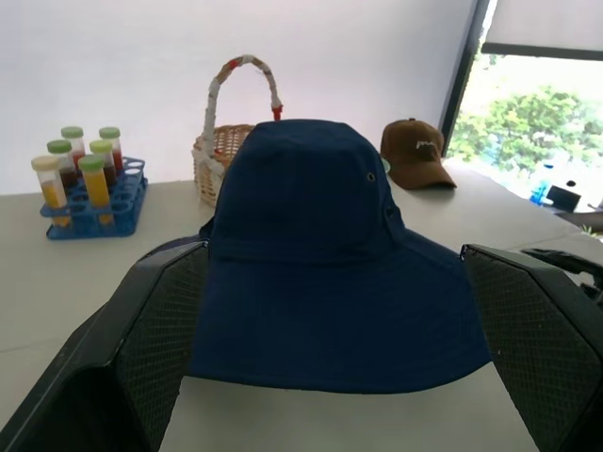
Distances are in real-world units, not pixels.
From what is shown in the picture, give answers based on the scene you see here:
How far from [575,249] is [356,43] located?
63.2 cm

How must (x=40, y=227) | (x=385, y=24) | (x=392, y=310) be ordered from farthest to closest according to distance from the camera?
(x=385, y=24) > (x=40, y=227) > (x=392, y=310)

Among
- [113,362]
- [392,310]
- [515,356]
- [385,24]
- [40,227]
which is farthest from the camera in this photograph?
[385,24]

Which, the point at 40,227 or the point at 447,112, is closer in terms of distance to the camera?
the point at 40,227

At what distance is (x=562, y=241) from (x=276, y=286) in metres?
0.618

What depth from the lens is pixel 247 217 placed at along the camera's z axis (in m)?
0.311

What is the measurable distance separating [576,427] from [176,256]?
83 millimetres

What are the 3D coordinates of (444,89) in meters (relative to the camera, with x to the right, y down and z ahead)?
(0.409, -0.393, 1.037)

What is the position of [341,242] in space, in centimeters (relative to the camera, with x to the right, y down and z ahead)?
(3.4, 1.2, 30.3)

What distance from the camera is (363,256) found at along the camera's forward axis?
30.7 centimetres

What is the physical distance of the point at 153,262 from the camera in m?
0.080

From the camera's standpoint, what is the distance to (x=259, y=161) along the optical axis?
0.298 meters

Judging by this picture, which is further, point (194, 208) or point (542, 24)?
point (542, 24)

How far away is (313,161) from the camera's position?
292 mm

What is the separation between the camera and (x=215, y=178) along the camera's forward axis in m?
0.600

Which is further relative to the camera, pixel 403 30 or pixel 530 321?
pixel 403 30

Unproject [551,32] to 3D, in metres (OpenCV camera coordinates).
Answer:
(0.705, -0.550, 1.016)

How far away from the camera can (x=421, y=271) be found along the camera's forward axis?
0.303m

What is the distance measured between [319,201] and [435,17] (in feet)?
2.794

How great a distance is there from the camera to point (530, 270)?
77mm

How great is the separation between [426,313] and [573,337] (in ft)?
0.692

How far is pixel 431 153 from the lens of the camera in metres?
0.801

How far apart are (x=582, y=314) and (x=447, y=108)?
44.83 inches
